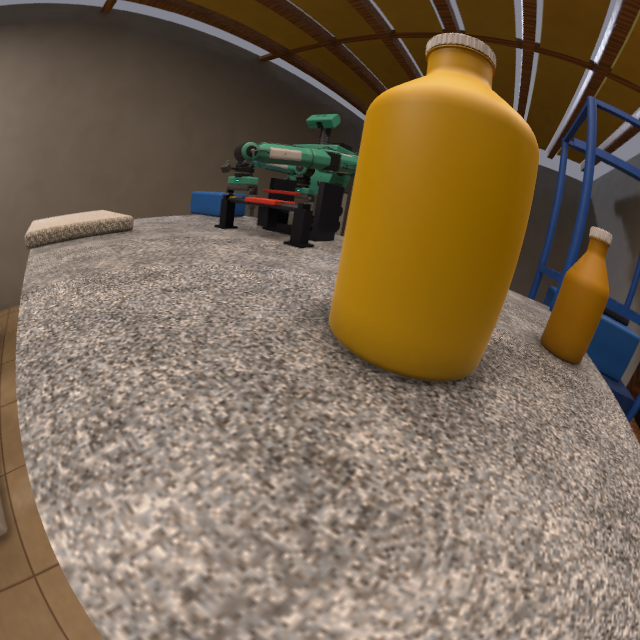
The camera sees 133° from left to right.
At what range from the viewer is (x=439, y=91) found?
13.8 cm

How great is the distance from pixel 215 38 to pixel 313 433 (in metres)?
3.805

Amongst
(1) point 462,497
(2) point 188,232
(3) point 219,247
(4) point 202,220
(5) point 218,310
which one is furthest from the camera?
(4) point 202,220

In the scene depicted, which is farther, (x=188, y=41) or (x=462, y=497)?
(x=188, y=41)

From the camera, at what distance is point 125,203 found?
6.747 ft

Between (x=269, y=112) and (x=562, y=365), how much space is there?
4.023 m

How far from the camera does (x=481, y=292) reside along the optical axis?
0.618 feet

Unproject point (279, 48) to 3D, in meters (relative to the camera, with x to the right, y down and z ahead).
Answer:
(-0.460, -3.081, 2.013)

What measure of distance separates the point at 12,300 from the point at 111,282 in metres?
2.651

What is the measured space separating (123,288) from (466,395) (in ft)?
1.372

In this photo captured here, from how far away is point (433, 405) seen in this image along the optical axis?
199 millimetres

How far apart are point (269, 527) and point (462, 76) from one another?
0.344 metres

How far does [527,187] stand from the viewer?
159 mm

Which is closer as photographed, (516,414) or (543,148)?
(516,414)

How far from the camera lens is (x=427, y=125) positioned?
0.152 metres

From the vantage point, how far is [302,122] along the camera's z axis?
3.464 metres

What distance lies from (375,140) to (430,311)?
5.74 inches

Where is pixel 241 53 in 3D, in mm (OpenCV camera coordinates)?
(-951, -3229, 2118)

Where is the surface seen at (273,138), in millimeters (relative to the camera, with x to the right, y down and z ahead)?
(-644, -2513, 3204)

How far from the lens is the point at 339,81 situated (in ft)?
9.354

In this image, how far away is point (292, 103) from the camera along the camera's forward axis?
3.134 meters

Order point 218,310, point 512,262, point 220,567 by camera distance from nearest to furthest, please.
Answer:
point 220,567 → point 512,262 → point 218,310

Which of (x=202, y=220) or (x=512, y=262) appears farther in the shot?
(x=202, y=220)
